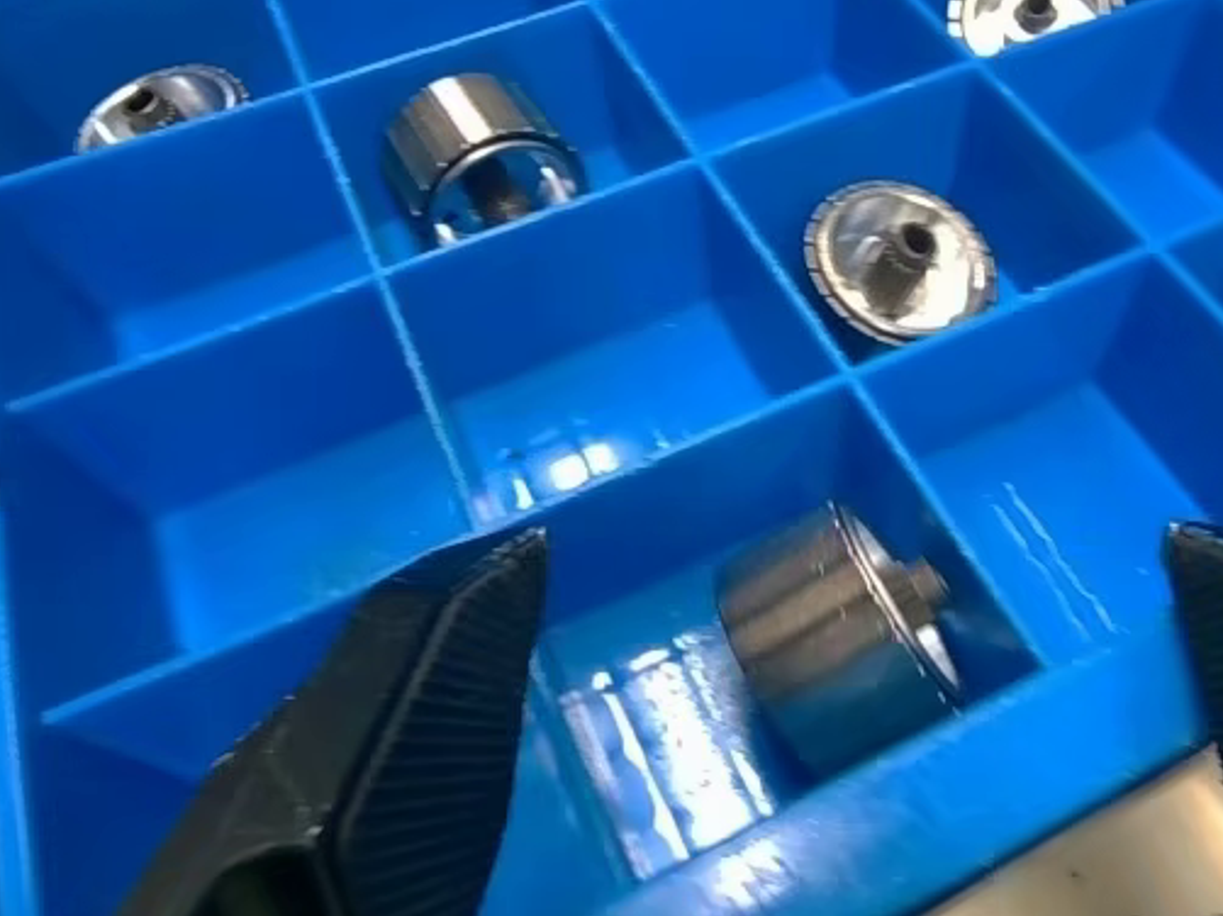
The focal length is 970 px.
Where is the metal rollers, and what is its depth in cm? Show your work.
Pixel: (831, 632)
Edges: (746, 687), (944, 581)
Size in pixels = √((944 − 746)² + (687 − 581)²) = 225 px
True size ≈ 3.0 cm
Depth = focal length × true size / size in pixels = 970 × 3.0 / 225 = 12.9 cm
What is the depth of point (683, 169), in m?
0.157
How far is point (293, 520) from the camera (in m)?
0.162
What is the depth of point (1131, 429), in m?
0.169
